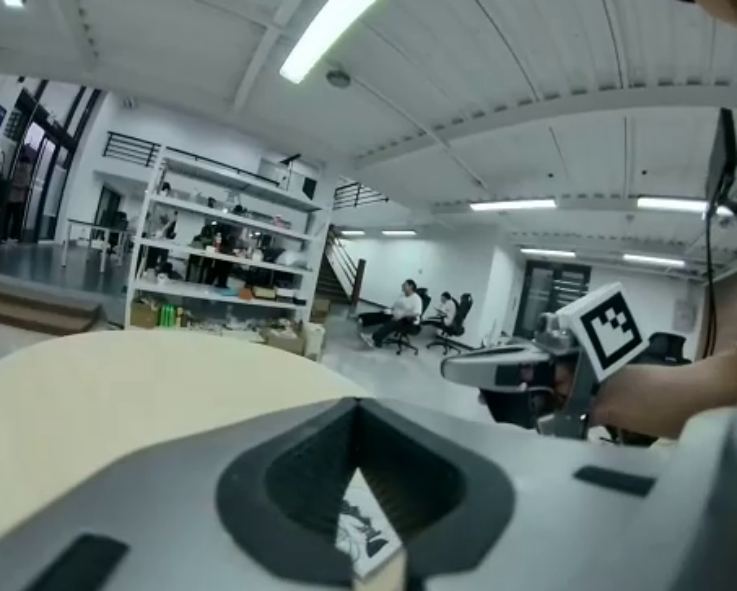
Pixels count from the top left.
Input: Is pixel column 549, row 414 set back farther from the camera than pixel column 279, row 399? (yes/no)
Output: no
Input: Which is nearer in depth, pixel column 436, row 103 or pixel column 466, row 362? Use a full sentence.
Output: Between pixel column 436, row 103 and pixel column 466, row 362, the lens is nearest to pixel column 466, row 362.
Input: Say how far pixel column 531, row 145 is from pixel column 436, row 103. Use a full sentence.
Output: The 3D distance between pixel column 531, row 145 and pixel column 436, row 103 comes to 1.18 m.
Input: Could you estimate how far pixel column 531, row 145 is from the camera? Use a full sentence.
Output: The distance from the camera to pixel column 531, row 145 is 2.15 m.
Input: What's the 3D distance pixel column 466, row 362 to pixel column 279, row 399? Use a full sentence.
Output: The distance of pixel column 466, row 362 from pixel column 279, row 399 is about 0.53 m.
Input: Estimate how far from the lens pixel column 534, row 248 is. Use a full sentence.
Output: The z-distance from the camera to pixel column 534, row 248 is 4.70 m.
